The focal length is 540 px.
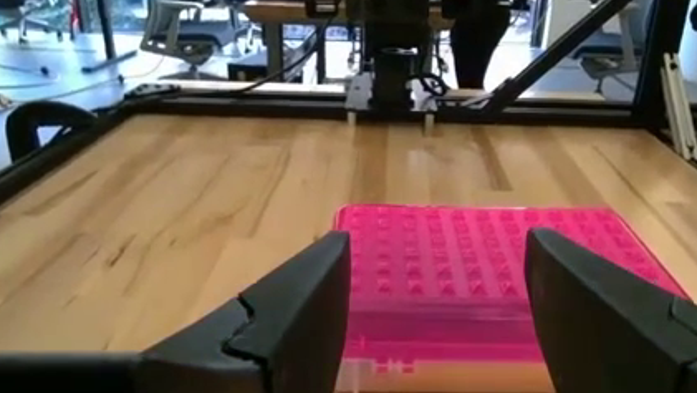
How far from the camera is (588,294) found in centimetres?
7.6

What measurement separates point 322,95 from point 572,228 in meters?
0.512

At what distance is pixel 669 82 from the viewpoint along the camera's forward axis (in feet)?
2.206

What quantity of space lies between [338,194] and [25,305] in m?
0.268

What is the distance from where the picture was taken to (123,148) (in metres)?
0.648

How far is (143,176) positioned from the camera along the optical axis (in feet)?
1.897

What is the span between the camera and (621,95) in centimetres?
79.0

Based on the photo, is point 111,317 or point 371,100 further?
point 371,100

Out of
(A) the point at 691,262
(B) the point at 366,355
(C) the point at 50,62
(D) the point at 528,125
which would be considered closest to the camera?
(B) the point at 366,355

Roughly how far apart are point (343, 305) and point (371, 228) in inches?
9.95

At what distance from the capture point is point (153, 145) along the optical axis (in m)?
0.660

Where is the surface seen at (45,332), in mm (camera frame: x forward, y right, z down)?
(361, -191, 85)

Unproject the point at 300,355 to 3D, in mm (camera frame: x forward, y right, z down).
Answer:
(73, -6, 21)

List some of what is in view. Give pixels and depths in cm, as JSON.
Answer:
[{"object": "pink studded lid", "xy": [439, 266], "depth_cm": 30.8}]

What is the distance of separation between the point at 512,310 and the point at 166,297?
0.241 metres

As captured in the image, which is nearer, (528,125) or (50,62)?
(528,125)

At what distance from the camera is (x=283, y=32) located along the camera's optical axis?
2.019 m

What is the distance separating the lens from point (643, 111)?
0.713 meters
